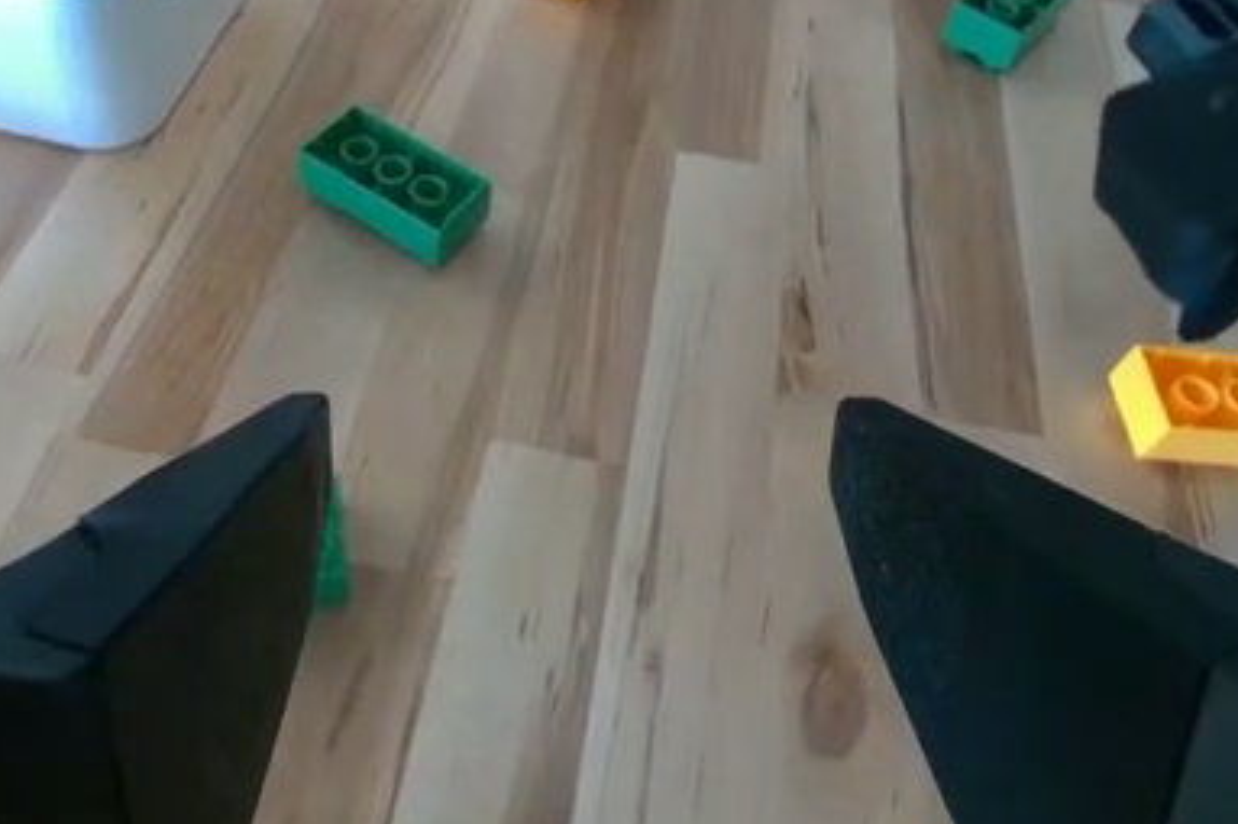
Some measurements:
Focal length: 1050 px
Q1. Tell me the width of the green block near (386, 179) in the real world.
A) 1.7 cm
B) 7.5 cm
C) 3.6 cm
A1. C

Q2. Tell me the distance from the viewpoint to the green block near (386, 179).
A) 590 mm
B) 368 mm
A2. B

